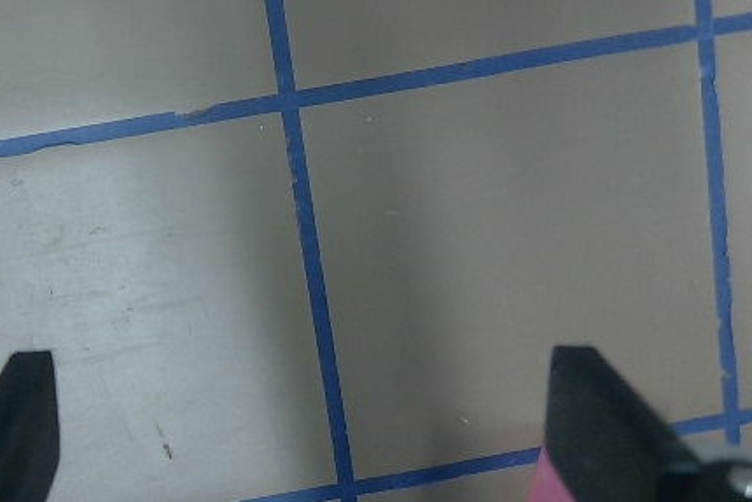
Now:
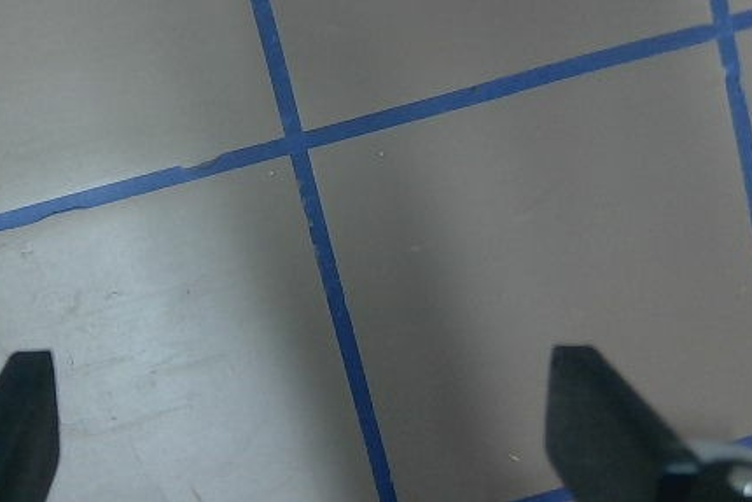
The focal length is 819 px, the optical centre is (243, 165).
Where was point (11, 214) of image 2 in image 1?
[5, 142]
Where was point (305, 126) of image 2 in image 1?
[298, 85]
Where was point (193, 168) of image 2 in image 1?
[186, 115]
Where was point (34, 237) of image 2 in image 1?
[25, 167]
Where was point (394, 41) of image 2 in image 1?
[392, 11]
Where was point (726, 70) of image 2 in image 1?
[703, 71]
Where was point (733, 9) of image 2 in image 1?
[716, 13]
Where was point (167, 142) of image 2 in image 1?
[163, 87]
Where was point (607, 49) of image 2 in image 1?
[593, 40]
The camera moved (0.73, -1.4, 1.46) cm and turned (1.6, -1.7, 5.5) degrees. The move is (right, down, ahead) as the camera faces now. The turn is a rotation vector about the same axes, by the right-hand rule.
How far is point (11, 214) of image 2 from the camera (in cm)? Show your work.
In image 1: (5, 142)
Lens distortion: small
Without the rotation = (5, 142) rotated by (-1.6, 1.7, -5.5) degrees = (31, 187)
Parallax in y = 187 - 214 = -27 px
Pixels from centre = 187 - 165 = 22 px
Depth = (focal length * move down - pixels from centre * move ahead) / parallax = (819 * (-1.4) - 22 * 1.46) / (-27) = (-1146.6 - 32.12) / (-27) = -1178.72 / (-27) = 43.7 cm
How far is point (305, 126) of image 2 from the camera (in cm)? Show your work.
In image 1: (298, 85)
Lens distortion: small
Without the rotation = (298, 85) rotated by (-1.6, 1.7, -5.5) degrees = (315, 102)
Parallax in y = 102 - 126 = -24 px
Pixels from centre = 102 - 165 = -63 px
Depth = (focal length * move down - pixels from centre * move ahead) / parallax = (819 * (-1.4) - (-63) * 1.46) / (-24) = (-1146.6 - (-91.98)) / (-24) = -1054.62 / (-24) = 43.9 cm
